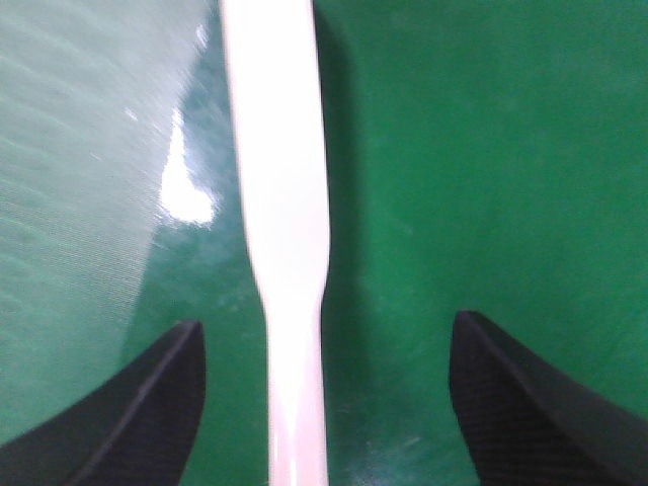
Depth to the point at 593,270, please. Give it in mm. 280 mm.
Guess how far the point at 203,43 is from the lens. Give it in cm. 27 cm.
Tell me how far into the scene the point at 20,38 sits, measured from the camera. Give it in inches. 11 in.
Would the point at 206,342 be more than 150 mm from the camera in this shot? Yep.
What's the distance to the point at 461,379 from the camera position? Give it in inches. 5 in.
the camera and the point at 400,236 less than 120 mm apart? Nope.
